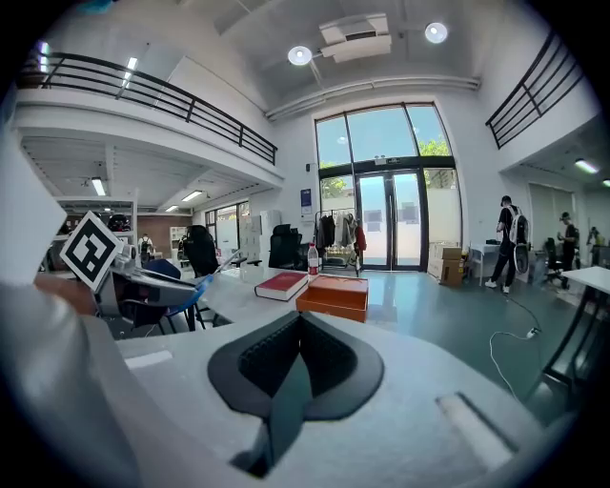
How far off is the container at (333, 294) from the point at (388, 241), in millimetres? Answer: It comes to 3197 millimetres.
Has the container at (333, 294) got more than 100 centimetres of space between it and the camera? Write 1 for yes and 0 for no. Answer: 0
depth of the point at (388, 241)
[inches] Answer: Its depth is about 122.3 inches.
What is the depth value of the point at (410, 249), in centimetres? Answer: Roughly 289.4 centimetres from the viewpoint.
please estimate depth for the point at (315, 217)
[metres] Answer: About 3.594 metres from the camera.
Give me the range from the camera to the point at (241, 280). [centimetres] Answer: 86.5 centimetres or so.
